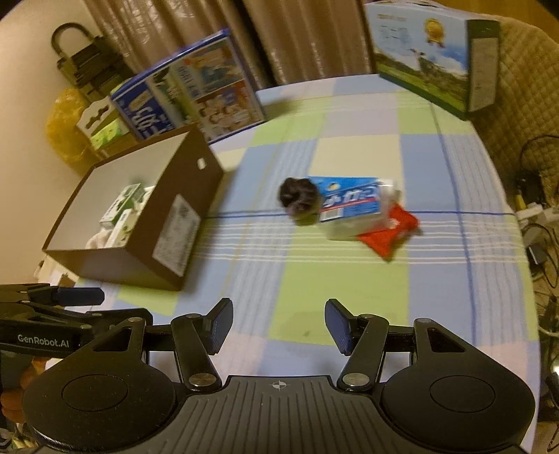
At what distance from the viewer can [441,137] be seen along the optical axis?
1.178 feet

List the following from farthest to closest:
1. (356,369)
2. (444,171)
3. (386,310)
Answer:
1. (444,171)
2. (386,310)
3. (356,369)

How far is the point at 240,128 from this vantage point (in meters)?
0.541

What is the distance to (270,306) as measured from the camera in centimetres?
30.0

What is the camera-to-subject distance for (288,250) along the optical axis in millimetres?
337

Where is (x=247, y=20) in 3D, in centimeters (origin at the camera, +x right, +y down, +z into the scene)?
(-19.1, -129.9, 111.7)

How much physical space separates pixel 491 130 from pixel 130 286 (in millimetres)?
888

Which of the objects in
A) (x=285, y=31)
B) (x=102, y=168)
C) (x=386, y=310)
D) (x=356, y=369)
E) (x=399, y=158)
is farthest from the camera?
(x=285, y=31)

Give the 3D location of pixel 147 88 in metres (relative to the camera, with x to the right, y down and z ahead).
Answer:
(-0.270, -0.309, 0.413)

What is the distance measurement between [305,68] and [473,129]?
1.326 m

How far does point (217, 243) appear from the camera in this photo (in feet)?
1.264

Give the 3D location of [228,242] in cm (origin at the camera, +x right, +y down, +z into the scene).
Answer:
(-7.6, 0.2, 37.9)

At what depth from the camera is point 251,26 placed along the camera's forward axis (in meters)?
1.160

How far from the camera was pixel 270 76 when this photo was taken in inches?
56.56

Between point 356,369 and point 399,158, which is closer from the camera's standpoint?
point 356,369

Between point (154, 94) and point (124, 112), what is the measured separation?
3.22 inches

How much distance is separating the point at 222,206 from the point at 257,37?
1.431 metres

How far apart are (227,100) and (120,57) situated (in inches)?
73.91

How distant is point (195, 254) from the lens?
0.386 metres

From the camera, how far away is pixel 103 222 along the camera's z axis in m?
0.465

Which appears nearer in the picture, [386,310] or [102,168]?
[386,310]

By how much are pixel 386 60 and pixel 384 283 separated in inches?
20.18
